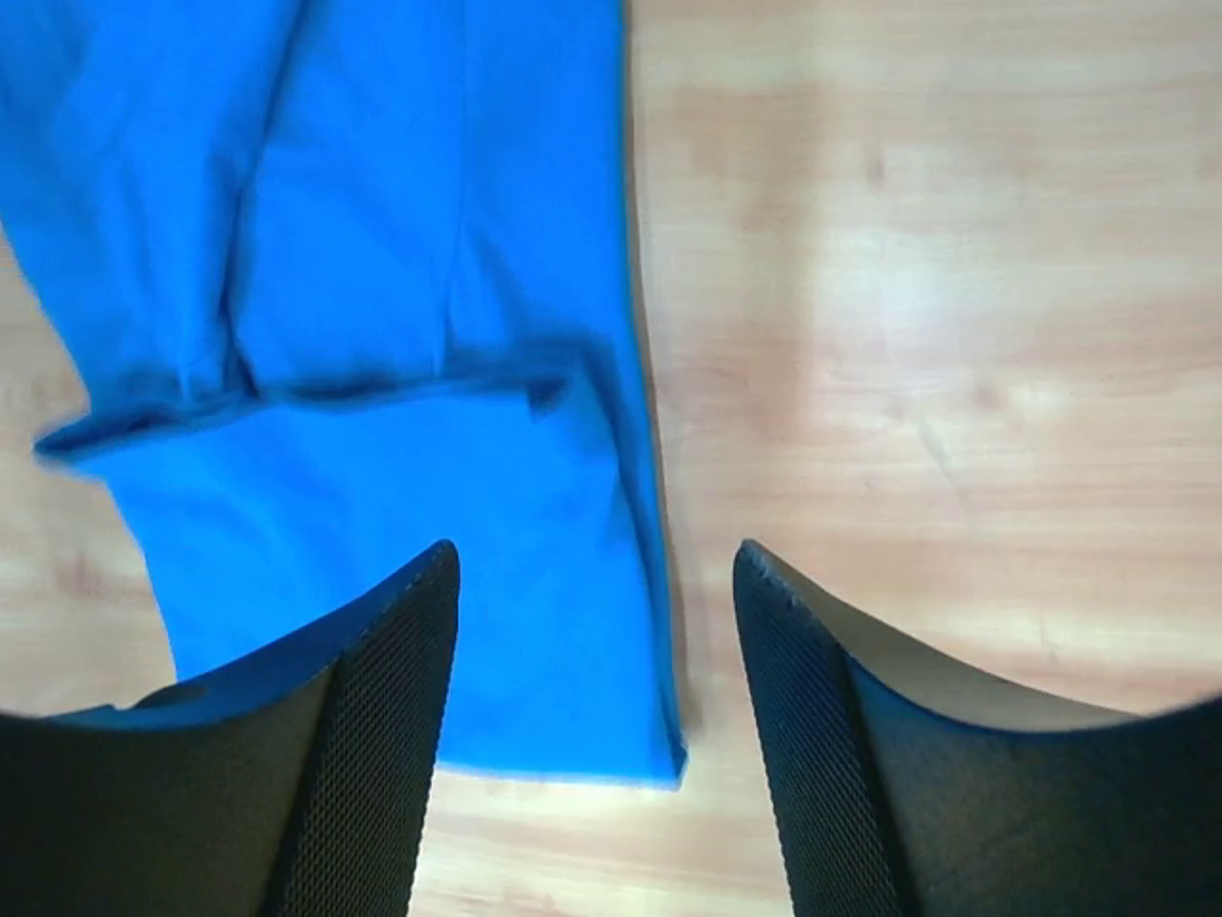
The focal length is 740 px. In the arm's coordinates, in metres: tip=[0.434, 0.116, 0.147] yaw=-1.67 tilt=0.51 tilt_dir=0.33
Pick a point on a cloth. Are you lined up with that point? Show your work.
Cloth: at (316, 230)
Where the gripper would land: (681, 374)
Gap right in the picture ~ -0.126 m
Gap up in the picture ~ 0.048 m
Picture right, in the arm's axes = (cos(yaw), sin(yaw)) = (cos(-1.67), sin(-1.67)) = (-0.099, -0.995)
Picture up, in the arm's axes = (-sin(yaw), cos(yaw)) = (0.995, -0.099)
Move = gap right * picture right + gap up * picture up = -0.126 * (-0.099, -0.995) + 0.048 * (0.995, -0.099) = (0.060, 0.121) m
Goal = tip + move = (0.434, 0.116) + (0.060, 0.121) = (0.494, 0.237) m
Distance to move = sqrt(0.060**2 + 0.121**2) = 0.135 m
Lined up (within 0.02 m)? 0.135 >= 0.02, so no
